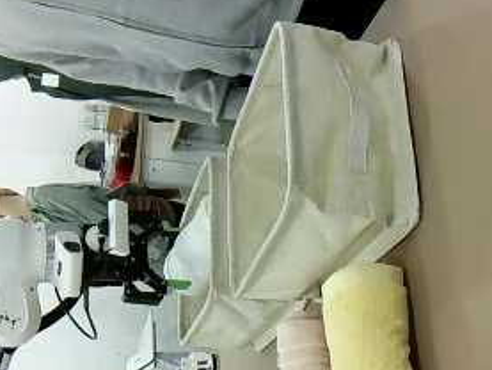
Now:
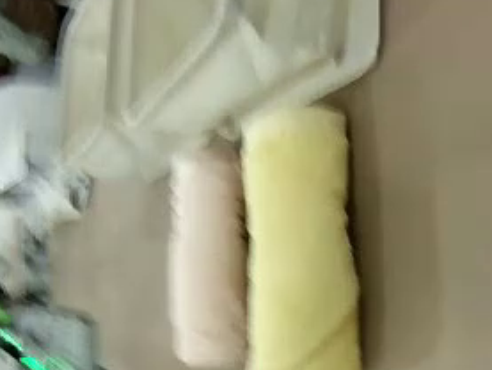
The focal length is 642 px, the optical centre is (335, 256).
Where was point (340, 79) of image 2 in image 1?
[392, 238]
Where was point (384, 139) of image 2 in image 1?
[432, 282]
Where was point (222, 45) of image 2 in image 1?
[294, 220]
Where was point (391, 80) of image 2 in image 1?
[433, 233]
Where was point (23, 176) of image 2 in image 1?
[151, 360]
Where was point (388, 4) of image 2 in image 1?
[424, 171]
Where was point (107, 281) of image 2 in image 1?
out of view
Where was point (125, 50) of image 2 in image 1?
[226, 234]
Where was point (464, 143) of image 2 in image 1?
[487, 273]
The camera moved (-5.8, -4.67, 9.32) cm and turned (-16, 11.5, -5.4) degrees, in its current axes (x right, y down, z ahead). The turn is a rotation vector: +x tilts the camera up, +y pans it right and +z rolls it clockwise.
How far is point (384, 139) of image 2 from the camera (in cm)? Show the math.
In image 1: (432, 282)
Lens distortion: small
Corrected for the turn = (432, 282) rotated by (16, -11.5, 5.4) degrees = (308, 103)
Shift in x = 308 − 384 = -76 px
Pixels from centre = 308 − 335 = -27 px
Depth = (focal length × move right − pixels from centre × move ahead) ÷ shift = (642 × (-5.8) − (-27) × 9.32) ÷ (-76) = (-3723.6 − (-251.64)) ÷ (-76) = -3471.96 ÷ (-76) = 45.7 cm
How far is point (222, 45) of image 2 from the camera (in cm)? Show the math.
In image 1: (294, 220)
Lens distortion: too large to triangulate
Estimated depth ≈ 43.4 cm
